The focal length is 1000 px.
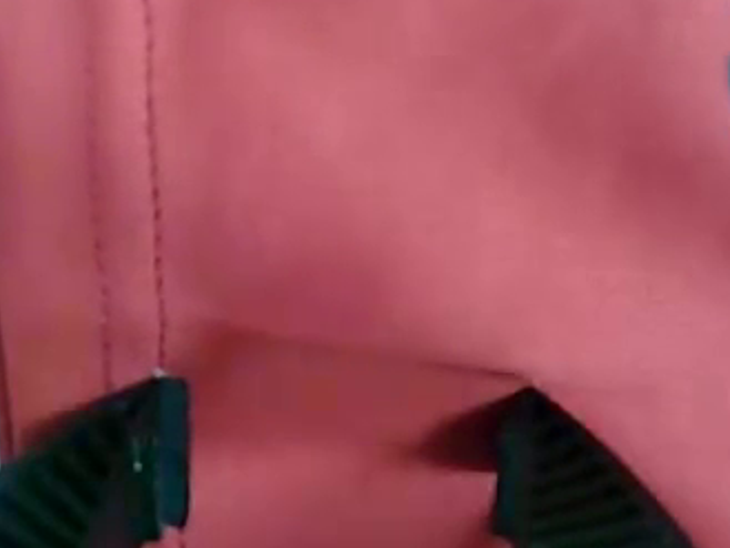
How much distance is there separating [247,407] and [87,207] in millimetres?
31

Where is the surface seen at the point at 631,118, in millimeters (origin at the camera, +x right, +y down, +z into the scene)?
(28, -16, 110)

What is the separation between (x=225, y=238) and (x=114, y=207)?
1.2 cm

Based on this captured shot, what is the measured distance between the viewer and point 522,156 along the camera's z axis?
0.363 ft

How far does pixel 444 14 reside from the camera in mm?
104

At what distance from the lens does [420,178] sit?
0.354 ft

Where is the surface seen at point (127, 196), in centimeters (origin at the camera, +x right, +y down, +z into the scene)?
(-2.5, -0.8, 10.4)

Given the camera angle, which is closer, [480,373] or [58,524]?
[58,524]

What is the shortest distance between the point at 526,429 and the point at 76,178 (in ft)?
0.184

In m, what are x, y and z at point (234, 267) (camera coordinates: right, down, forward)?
(-0.014, -0.001, 0.109)

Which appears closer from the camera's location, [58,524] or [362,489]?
[58,524]

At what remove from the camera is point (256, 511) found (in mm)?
123

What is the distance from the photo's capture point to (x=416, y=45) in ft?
0.345

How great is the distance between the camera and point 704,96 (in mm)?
109

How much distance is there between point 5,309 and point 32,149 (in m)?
0.019

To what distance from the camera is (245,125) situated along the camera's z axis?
10.3 cm

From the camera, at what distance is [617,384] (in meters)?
0.122

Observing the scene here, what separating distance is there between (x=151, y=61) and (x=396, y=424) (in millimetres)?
51

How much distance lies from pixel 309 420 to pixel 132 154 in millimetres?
39

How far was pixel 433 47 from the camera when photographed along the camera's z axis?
0.346 feet
